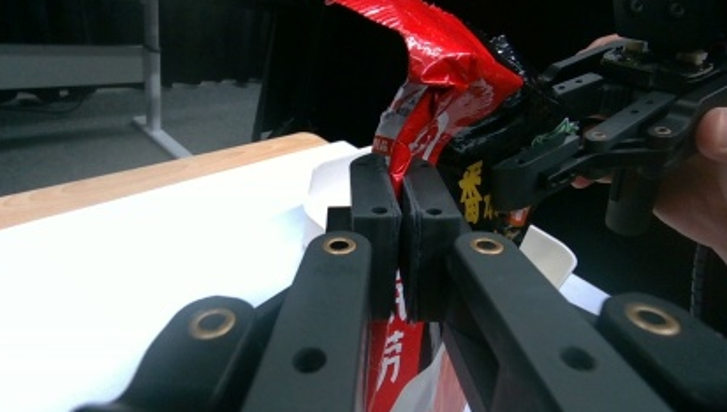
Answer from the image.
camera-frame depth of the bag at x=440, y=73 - 10 cm.
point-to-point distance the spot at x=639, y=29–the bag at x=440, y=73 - 16 cm.
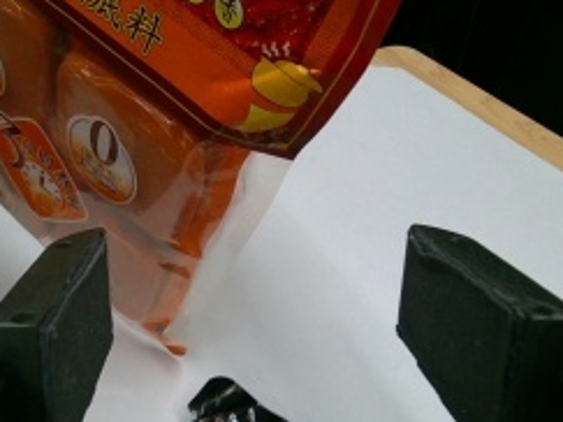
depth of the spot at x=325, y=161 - 43 cm.
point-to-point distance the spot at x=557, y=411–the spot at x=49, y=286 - 8 cm.
